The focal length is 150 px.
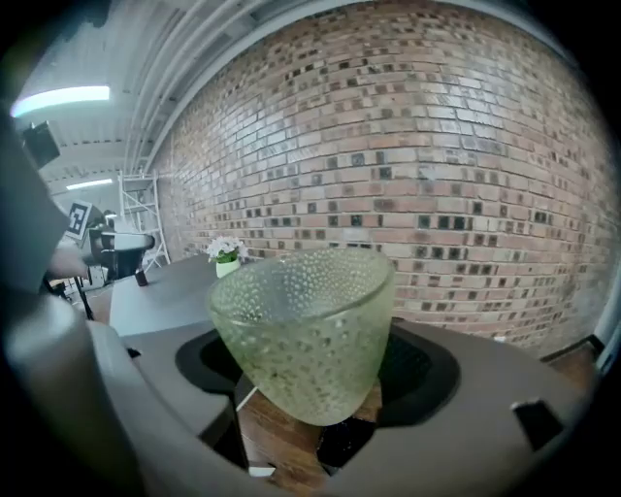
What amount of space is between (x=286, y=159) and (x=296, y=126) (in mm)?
166

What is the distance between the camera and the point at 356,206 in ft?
1.858

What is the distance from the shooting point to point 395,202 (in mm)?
499

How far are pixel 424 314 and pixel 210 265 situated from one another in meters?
1.249

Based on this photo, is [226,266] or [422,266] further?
[226,266]

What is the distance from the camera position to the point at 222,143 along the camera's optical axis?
79.3 centimetres

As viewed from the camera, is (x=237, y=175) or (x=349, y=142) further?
(x=237, y=175)

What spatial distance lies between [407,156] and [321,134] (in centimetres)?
35.9

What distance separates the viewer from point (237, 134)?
724mm

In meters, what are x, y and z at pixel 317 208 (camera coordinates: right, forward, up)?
(0.034, 0.639, 0.165)

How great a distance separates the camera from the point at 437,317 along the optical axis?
1.681 feet

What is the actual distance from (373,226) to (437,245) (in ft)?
0.882

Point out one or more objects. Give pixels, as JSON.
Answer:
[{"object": "cup", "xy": [306, 329]}]

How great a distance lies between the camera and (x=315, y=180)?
0.608 meters

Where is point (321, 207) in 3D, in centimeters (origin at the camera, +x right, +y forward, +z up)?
(5.1, 63.0, 16.8)

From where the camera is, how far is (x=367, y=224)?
0.567 meters

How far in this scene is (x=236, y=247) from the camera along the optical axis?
0.661 m

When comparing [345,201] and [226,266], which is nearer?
[345,201]
